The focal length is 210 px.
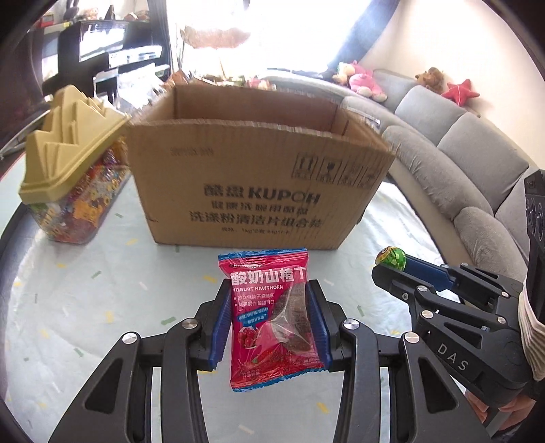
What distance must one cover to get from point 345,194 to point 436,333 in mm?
145

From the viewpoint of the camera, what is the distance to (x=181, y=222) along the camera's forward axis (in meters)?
0.20

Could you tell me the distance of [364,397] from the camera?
0.04 meters

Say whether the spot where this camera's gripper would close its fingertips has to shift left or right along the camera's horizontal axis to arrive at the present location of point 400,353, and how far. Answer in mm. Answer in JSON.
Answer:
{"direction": "right", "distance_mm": 51}

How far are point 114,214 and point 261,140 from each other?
0.24 m

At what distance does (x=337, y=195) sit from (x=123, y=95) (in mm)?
446

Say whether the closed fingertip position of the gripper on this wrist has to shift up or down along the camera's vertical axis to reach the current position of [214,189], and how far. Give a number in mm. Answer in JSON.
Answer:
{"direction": "up", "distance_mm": 70}

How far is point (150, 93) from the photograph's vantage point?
369mm

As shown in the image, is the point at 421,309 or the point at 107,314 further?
the point at 107,314

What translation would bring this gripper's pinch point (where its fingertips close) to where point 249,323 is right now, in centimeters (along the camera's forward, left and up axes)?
(-2.6, 1.1, -1.5)

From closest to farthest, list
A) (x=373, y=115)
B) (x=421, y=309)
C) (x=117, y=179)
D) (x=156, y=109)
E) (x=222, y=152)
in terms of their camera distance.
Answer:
1. (x=421, y=309)
2. (x=222, y=152)
3. (x=156, y=109)
4. (x=117, y=179)
5. (x=373, y=115)

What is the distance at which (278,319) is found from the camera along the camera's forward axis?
106mm

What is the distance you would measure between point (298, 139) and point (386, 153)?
8.0 cm

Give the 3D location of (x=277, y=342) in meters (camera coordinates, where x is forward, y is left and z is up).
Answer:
(0.101, -0.004, -0.059)

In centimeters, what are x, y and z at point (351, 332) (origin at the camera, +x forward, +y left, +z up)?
(7.0, -3.1, -3.9)

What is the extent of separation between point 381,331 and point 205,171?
24.5 cm

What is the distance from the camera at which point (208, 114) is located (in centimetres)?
24.0

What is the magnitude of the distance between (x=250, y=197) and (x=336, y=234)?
114mm

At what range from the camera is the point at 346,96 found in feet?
4.79

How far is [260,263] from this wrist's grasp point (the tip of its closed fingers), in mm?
18

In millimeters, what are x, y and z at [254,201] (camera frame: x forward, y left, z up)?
(184, 14, 27)

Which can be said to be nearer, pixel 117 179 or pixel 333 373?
pixel 333 373

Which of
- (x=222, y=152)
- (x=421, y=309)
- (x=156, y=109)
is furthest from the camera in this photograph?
(x=156, y=109)

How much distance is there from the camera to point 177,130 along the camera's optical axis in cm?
12.4

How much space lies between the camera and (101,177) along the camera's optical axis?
0.21m

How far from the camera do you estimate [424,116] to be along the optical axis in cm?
119.6

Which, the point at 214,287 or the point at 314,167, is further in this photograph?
the point at 214,287
